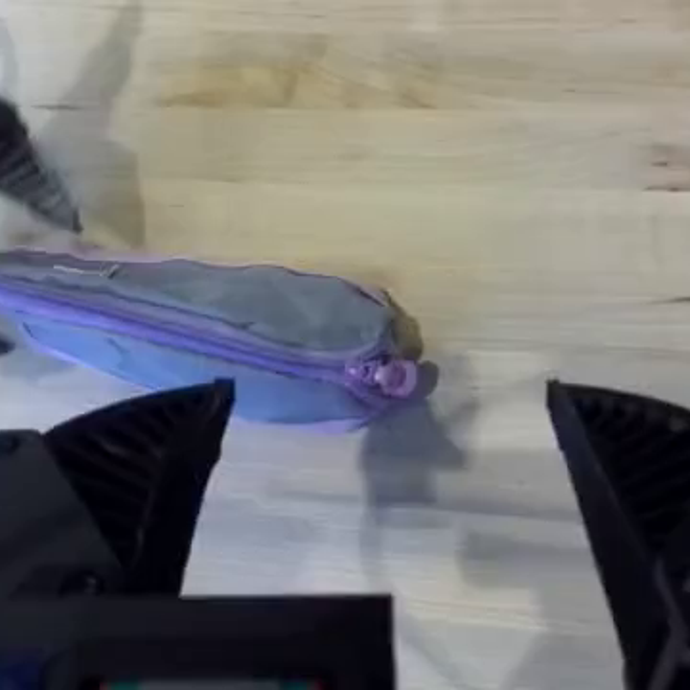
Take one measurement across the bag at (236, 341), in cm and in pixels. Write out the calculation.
Real size ≈ 20.0 cm
Endpoints: (19, 323), (416, 356)
Apparent size = √((416 − 19)² + (356 − 323)²) = 398 px
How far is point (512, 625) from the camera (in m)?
0.369
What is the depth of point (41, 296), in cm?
31.9
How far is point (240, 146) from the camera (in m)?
0.417
